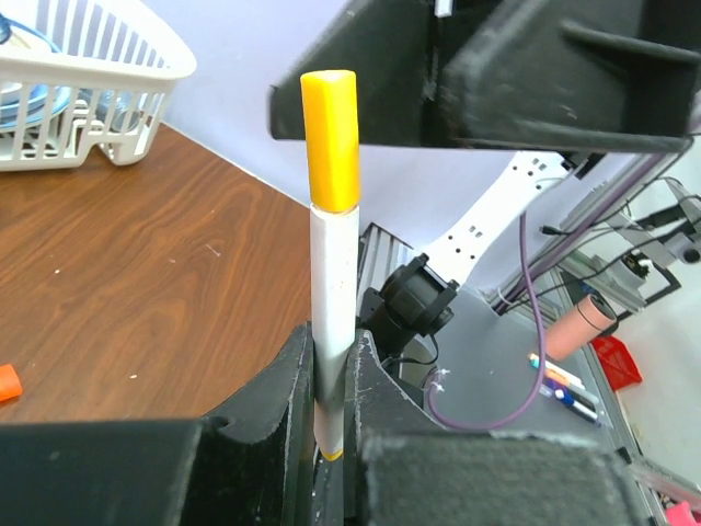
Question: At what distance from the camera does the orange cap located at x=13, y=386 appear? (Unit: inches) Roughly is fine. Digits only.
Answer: 13

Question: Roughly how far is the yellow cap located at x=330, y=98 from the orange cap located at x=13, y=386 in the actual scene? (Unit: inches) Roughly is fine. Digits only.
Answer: 15

